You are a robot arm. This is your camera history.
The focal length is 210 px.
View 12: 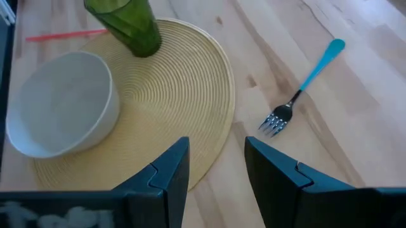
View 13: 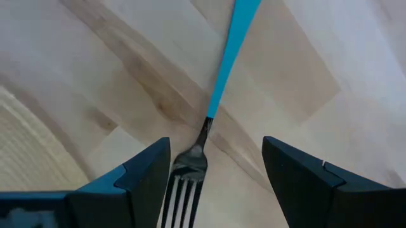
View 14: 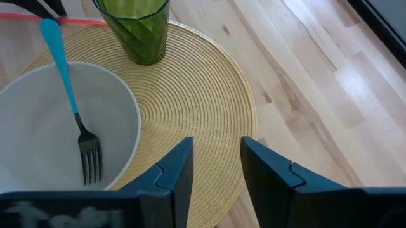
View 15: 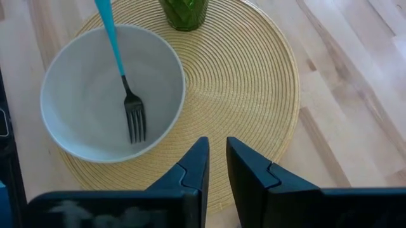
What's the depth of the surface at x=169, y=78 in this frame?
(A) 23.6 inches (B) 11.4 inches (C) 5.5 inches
(B)
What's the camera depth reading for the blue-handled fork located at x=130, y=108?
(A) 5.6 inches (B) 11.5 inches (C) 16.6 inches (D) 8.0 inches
(B)
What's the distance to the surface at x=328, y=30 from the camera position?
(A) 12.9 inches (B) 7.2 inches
(A)
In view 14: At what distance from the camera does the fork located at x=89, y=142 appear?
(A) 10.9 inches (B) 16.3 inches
(A)
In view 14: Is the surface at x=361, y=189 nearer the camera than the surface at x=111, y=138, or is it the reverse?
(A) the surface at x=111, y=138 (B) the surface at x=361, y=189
(B)
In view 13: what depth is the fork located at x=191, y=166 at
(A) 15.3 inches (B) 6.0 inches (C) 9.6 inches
(B)
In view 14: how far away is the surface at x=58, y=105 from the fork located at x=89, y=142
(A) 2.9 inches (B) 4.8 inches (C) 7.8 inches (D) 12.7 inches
(A)
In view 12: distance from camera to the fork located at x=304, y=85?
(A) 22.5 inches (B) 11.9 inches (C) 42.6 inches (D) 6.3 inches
(B)
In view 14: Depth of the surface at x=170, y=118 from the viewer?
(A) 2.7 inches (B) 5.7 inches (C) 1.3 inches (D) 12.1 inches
(D)
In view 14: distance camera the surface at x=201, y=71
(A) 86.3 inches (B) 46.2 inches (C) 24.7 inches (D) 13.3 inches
(D)
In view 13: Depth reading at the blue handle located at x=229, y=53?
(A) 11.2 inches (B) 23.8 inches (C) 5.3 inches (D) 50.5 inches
(C)
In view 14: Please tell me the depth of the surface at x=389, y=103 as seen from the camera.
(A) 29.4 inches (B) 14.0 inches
(B)
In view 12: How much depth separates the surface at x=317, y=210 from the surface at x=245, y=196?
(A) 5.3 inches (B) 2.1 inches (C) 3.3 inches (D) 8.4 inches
(D)
